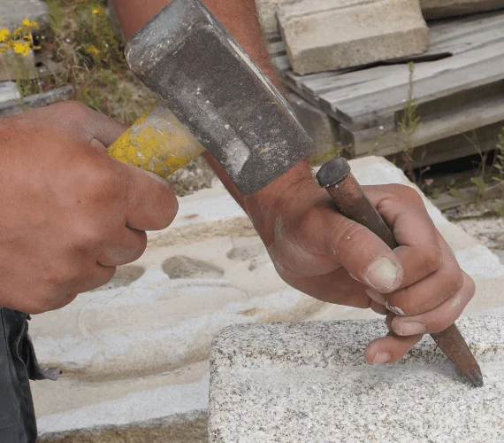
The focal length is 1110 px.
- Is the point at 80,196 set back farther from the camera than the point at 18,338? Write 1 for yes and 0 for no.
- 0
- Which is the far one, the point at 395,227 or the point at 93,379?
- The point at 93,379.
- What depth would a depth sensor at the camera report for the stone chisel at 377,225 in cm? Roughly is fine.
- 71 cm.
- how far between the point at 395,227 and the stone chisel at 377,225
(in cm) Roughly is fine.
- 3 cm.
- I'm wondering how far the point at 18,338 is from the point at 80,196. (in cm) Roughly is fine.
- 18 cm.
